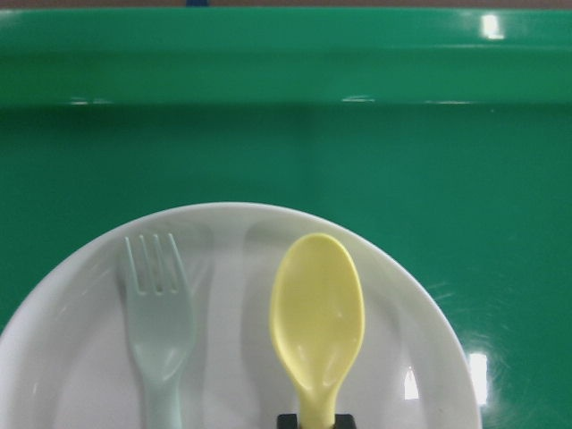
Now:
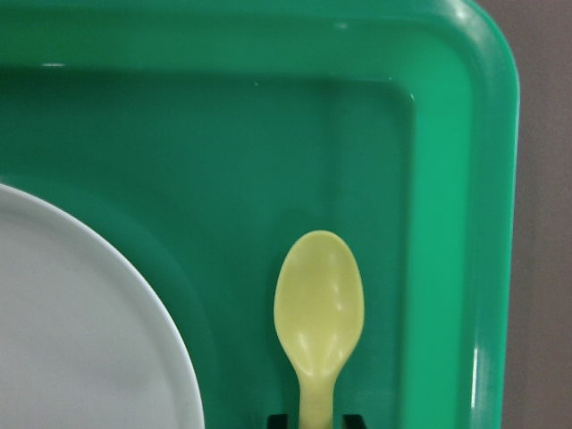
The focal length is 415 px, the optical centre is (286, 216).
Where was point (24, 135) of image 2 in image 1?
[282, 168]
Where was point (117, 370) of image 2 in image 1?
[377, 381]
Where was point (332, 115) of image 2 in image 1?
[556, 137]
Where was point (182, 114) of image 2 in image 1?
[423, 143]
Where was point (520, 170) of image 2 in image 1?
out of view
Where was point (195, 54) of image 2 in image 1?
[446, 89]
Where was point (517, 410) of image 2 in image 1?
out of view
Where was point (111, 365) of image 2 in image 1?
[371, 378]
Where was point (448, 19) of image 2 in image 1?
out of view
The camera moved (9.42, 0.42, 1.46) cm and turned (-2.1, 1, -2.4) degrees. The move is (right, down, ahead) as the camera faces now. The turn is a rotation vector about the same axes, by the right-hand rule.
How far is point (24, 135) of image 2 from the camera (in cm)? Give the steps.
Same point in image 1: (282, 168)
Lens distortion: small
Without the rotation = (282, 168) rotated by (2.1, -1, 2.4) degrees = (277, 152)
Parallax in x = 277 - 24 = 253 px
Pixels from centre = 277 - 286 = -9 px
Depth = (focal length * move right - pixels from centre * move ahead) / parallax = (415 * 9.42 - (-9) * 1.46) / 253 = (3909.3 - (-13.14)) / 253 = 3922.44 / 253 = 15.5 cm
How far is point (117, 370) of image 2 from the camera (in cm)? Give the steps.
Same point in image 1: (377, 381)
Lens distortion: small
Without the rotation = (377, 381) rotated by (2.1, -1, 2.4) degrees = (362, 367)
Parallax in x = 362 - 117 = 245 px
Pixels from centre = 362 - 286 = 76 px
Depth = (focal length * move right - pixels from centre * move ahead) / parallax = (415 * 9.42 - 76 * 1.46) / 245 = (3909.3 - 110.96) / 245 = 3798.34 / 245 = 15.5 cm
